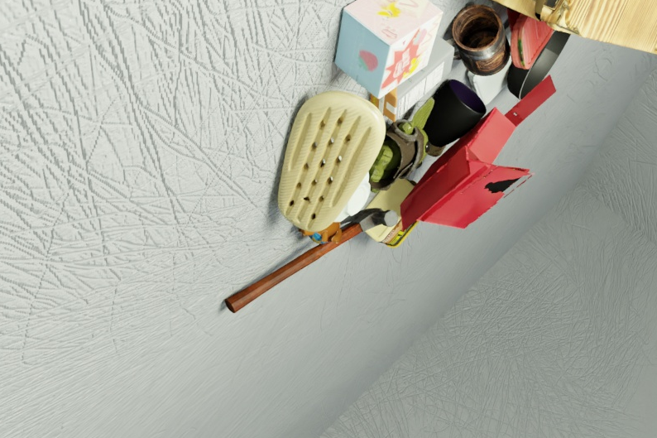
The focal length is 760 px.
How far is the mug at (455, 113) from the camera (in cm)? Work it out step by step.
Endpoints: (428, 143), (477, 94)
Physical span ≈ 12.0 cm
Span in pixels = sqrt((477 - 428)^2 + (143 - 94)^2) = 69 px
Depth = focal length * physical span / span in pixels = 760 * 12.0 / 69 = 132.2 cm
